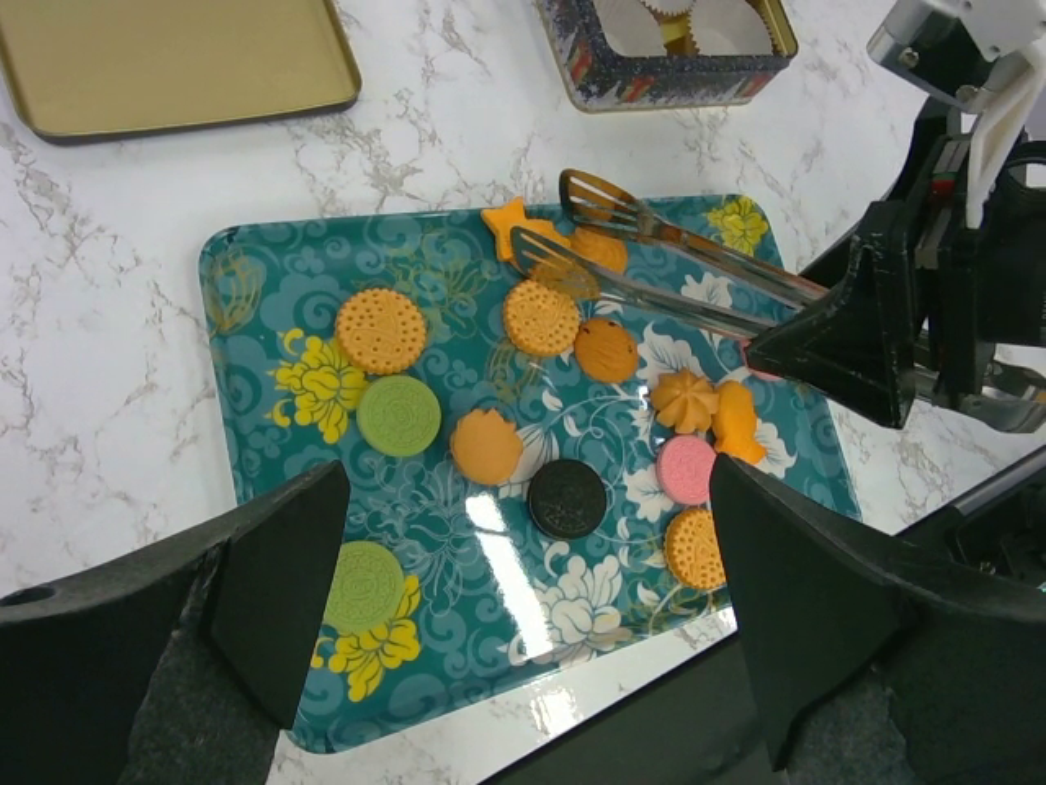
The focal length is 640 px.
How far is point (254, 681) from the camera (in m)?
0.099
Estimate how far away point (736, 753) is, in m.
0.374
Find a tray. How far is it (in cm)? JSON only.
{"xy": [278, 278], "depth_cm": 34.4}
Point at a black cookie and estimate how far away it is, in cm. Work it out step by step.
Position in the image: (569, 497)
Endpoints: (567, 458), (567, 540)
Span in pixels = 540 − 458 = 82 px
Actual span ≈ 4.5 cm
Depth = focal length × actual span ÷ span in pixels = 640 × 4.5 ÷ 82 = 35.1 cm
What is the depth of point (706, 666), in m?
0.382
